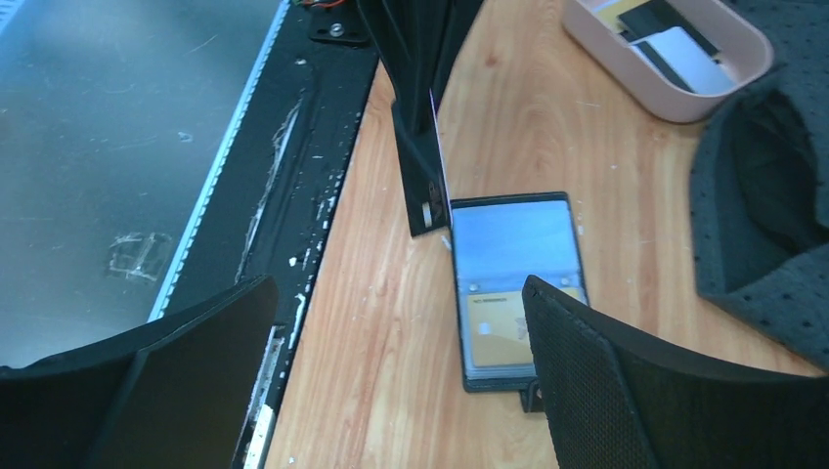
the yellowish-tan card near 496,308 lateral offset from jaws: 0.070 metres to the right
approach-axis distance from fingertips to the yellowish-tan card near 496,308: 0.081 metres
